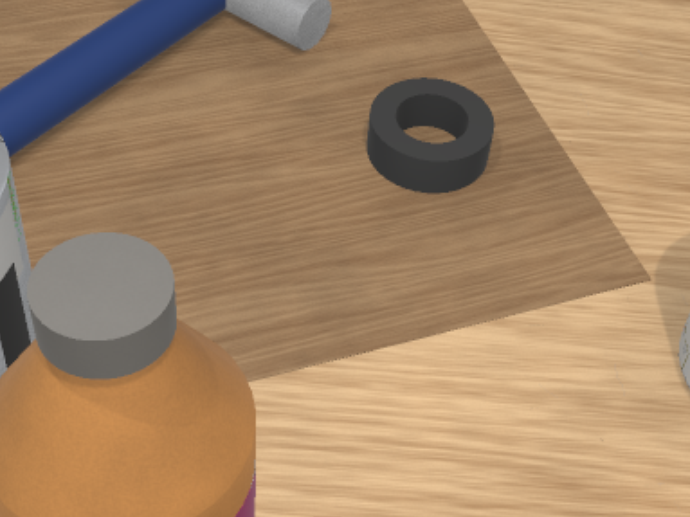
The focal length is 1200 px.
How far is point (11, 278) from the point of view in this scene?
13.57 inches

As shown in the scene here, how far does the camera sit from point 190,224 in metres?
0.494

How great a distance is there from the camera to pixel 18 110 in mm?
499

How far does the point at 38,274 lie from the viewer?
0.839 ft

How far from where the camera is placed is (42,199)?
0.498 m

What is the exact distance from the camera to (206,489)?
0.276m

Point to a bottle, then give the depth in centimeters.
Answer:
(114,469), 26.5 centimeters

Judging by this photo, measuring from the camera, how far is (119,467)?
0.265m
